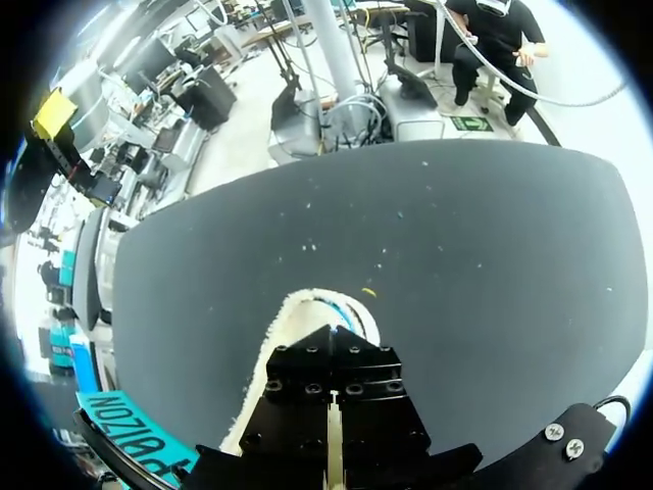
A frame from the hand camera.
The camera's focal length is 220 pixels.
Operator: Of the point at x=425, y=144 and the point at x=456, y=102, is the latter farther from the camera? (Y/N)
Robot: Y
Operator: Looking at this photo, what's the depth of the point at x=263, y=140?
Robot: 1324 mm
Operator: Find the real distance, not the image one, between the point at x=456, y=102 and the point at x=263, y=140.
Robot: 1362 mm
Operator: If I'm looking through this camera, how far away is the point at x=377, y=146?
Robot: 210 mm
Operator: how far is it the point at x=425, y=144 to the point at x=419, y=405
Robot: 253 mm
